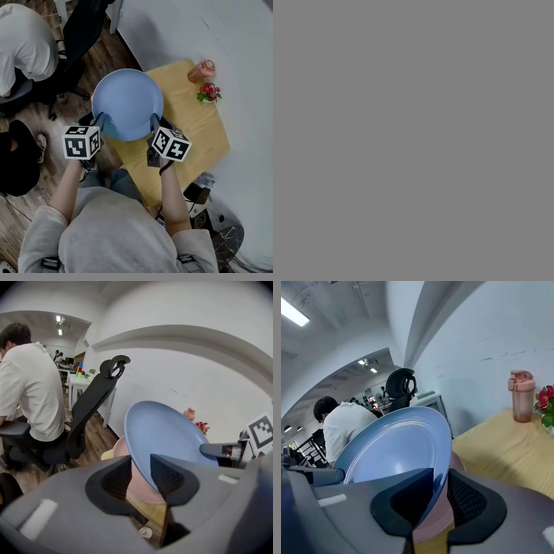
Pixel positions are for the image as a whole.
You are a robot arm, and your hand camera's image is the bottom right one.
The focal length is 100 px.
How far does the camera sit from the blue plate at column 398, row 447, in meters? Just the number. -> 0.170
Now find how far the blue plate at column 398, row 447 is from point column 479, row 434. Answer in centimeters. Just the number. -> 27.6
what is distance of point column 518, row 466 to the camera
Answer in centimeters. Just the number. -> 13.5
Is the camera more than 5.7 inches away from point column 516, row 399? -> Yes
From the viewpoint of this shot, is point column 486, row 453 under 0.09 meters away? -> No
